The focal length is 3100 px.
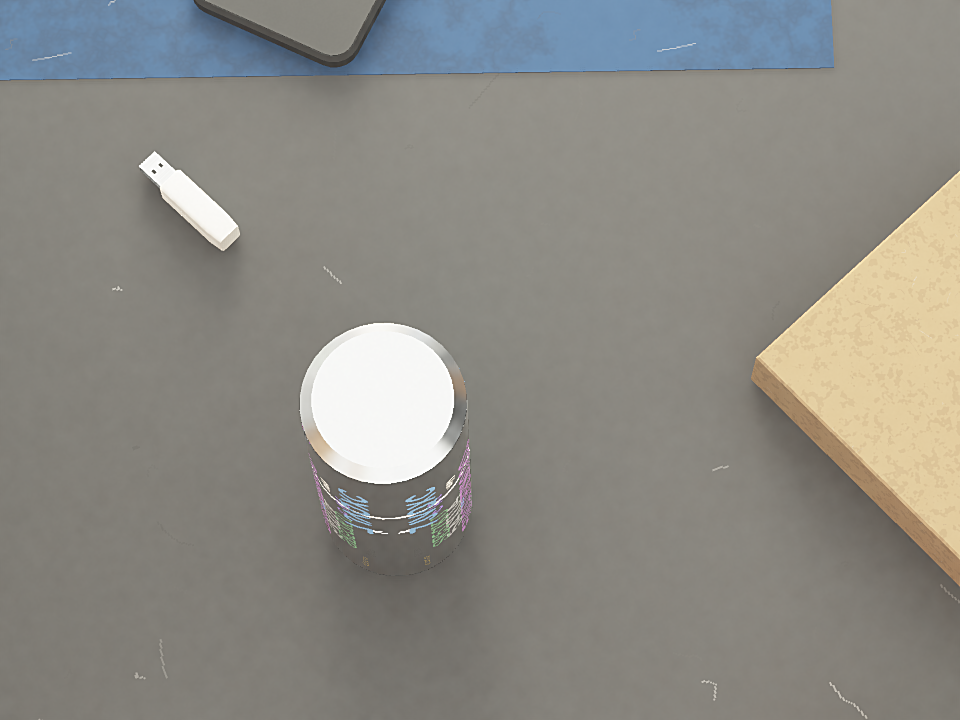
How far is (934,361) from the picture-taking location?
109.0cm

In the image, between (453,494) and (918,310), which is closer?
(453,494)

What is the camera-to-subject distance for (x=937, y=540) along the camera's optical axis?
1075mm

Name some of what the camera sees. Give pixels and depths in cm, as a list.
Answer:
- plug (191, 202): 112.7 cm

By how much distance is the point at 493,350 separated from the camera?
1.12m

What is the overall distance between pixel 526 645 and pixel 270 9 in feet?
0.84

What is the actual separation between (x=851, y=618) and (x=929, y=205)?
15.0 centimetres

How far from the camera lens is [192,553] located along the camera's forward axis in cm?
110.0

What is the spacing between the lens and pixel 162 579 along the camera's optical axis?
3.602 ft

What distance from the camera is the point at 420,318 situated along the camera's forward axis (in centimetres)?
112.6

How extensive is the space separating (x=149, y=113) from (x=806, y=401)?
0.27 m

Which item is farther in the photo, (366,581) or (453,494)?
(366,581)

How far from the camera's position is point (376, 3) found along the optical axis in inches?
45.42

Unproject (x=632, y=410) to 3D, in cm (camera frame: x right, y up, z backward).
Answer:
(5.5, -1.8, -111.4)

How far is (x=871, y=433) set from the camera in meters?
1.08

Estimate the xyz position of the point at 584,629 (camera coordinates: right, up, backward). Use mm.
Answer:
(37, -95, -1091)

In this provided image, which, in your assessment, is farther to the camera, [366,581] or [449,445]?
[366,581]

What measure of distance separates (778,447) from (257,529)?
0.19m
